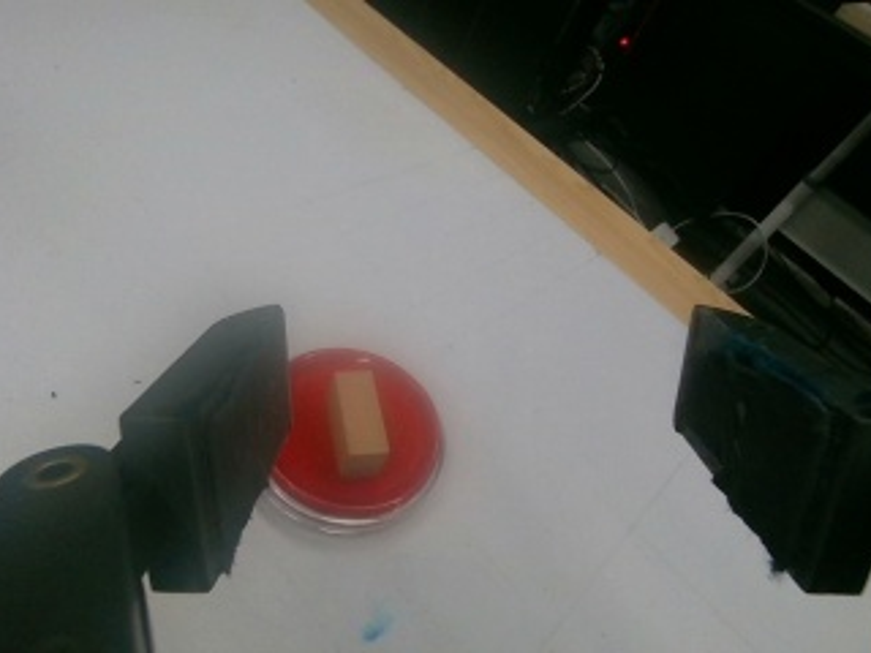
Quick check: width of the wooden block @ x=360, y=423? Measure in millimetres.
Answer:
Approximately 16 mm.
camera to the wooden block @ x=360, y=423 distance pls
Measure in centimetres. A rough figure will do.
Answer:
Approximately 21 cm.
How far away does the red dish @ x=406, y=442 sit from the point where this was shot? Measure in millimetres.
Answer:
Approximately 240 mm.
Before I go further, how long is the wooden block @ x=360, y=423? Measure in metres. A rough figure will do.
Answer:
Approximately 0.04 m.
